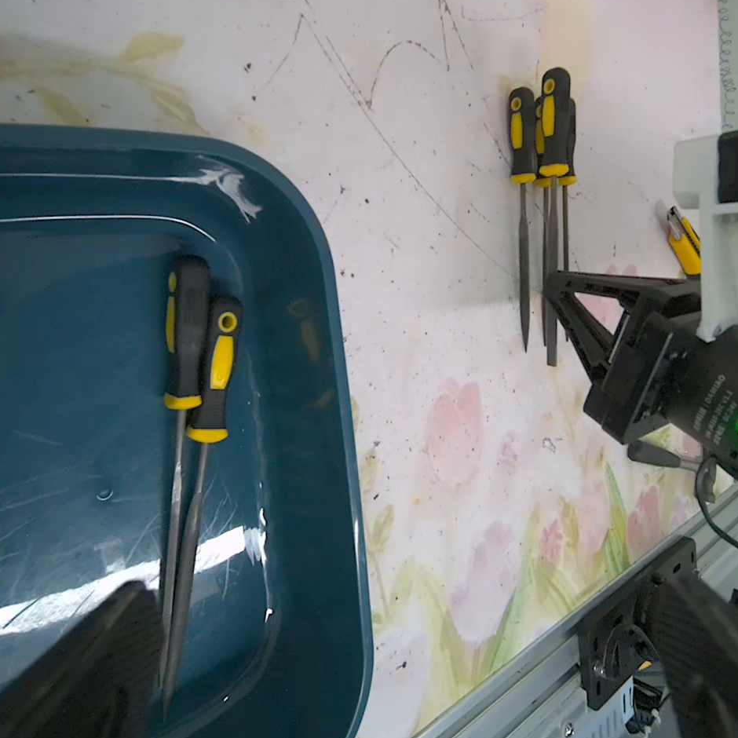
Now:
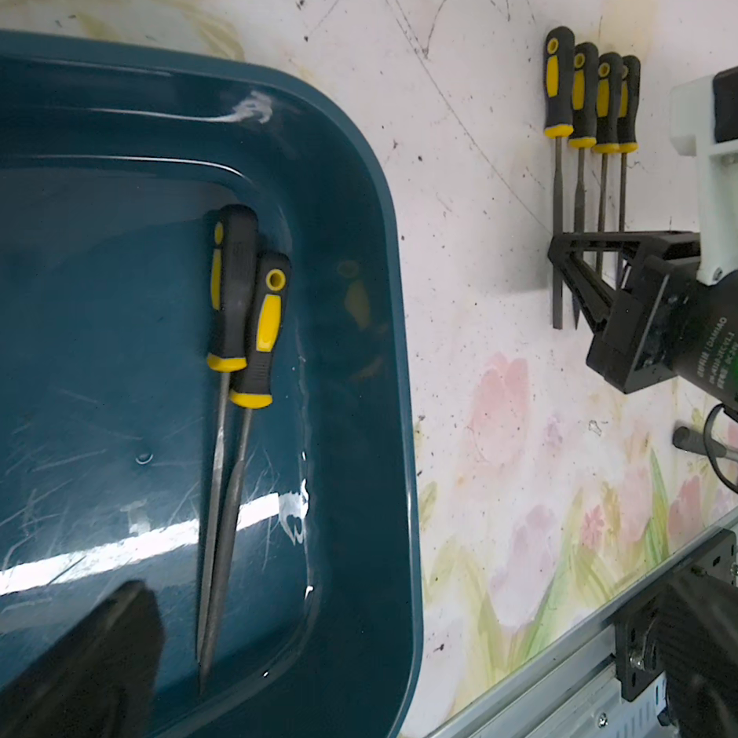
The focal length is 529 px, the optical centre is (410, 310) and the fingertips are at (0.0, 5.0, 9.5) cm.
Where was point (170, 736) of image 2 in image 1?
out of view
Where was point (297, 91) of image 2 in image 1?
[246, 161]
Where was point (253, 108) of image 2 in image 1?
[204, 175]
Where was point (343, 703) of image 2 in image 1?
[300, 723]
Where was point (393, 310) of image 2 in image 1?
[334, 344]
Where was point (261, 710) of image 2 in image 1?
[221, 734]
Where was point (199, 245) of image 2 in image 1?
[155, 291]
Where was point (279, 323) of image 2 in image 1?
[232, 361]
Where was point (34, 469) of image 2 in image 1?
out of view
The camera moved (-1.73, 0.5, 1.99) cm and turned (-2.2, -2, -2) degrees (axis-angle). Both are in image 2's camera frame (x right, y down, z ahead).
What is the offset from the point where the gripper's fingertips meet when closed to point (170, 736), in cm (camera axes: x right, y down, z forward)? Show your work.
Match in image 1: out of view, so can't triangulate
Depth by eye ~ 21.2 cm
Right of the camera ~ -9.6 cm
Down from the camera ~ 16.0 cm
Offset = (right, down, depth) - fingertips = (-9.6, 16.0, 21.2) - (0.0, 5.0, 9.5) = (-9.6, 11.0, 11.7) cm
Between the fingers? no
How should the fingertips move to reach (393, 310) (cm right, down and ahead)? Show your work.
Match in image 1: (334, 344)
Lens distortion: small
With the camera's turn undone = (334, 344) rotated by (2.2, 2, 2) degrees = (352, 321)
Shift in x = 352 - 393 = -41 px
Pixels from centre = 352 - 410 = -58 px
Depth = (focal length * move right - pixels from centre * move ahead) / shift = (529 * (-1.73) - (-58) * 1.99) / (-41) = (-915.17 - (-115.42)) / (-41) = -799.75 / (-41) = 19.5 cm
Right of the camera = (x - centre x) * depth / focal length = (393 - 410) * 19.5 / 529 = -0.6 cm
Down from the camera = (y - centre y) * depth / focal length = (310 - 310) * 19.5 / 529 = 0.0 cm
Offset = (right, down, depth) - fingertips = (-0.6, 0.0, 19.5) - (0.0, 5.0, 9.5) = (-0.6, -5.0, 10.0) cm
Between the fingers? no
